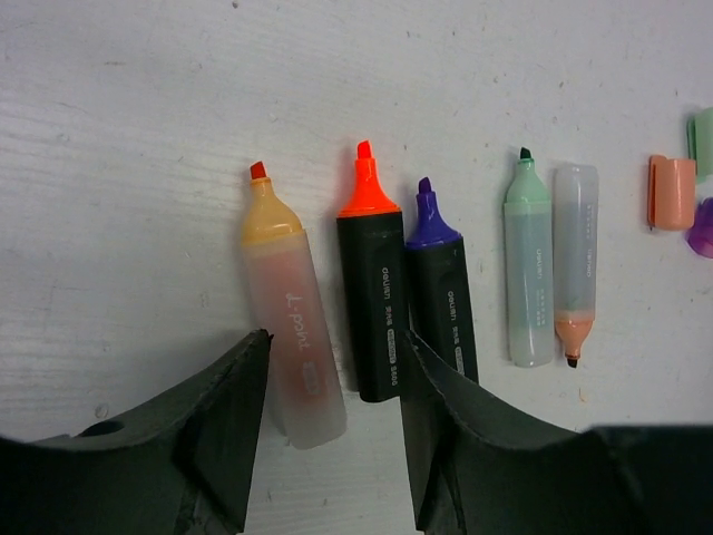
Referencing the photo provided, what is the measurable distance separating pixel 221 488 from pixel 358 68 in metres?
0.152

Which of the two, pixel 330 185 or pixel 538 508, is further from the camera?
pixel 330 185

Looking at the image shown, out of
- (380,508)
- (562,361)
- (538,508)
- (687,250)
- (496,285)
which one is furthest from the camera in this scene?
(687,250)

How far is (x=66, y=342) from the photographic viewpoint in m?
0.133

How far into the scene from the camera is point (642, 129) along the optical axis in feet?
0.824

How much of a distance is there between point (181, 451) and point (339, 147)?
0.128 metres

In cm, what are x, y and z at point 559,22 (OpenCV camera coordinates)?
(10.0, -12.6, 21.9)

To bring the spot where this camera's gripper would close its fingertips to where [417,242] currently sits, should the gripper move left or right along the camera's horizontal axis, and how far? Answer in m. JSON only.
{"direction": "right", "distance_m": 0.029}

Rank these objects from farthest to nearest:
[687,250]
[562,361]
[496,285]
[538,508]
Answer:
[687,250], [562,361], [496,285], [538,508]

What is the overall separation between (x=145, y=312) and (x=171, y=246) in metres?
0.023

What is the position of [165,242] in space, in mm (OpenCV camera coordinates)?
(-66, -9, 144)

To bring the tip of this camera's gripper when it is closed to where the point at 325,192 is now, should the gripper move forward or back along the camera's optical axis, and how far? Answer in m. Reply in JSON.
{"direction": "forward", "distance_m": 0.019}

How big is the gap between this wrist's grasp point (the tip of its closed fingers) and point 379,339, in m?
0.022

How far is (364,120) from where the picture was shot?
0.569 feet

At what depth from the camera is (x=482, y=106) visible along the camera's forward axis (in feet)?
0.653

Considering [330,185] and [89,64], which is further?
[330,185]

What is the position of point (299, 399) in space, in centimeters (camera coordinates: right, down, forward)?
(-2.3, 4.6, 15.5)

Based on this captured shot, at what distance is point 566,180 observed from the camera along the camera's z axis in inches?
8.44

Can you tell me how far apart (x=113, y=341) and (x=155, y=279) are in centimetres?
2.4

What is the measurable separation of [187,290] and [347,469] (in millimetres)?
96

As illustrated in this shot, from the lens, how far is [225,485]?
94mm

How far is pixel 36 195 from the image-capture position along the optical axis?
128 mm

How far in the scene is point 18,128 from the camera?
12.5 cm

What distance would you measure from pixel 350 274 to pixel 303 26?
0.094 metres

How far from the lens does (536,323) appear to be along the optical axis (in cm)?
20.3

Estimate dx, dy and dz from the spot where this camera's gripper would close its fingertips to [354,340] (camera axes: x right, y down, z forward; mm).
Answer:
(5, 2, 19)

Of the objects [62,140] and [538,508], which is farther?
[62,140]
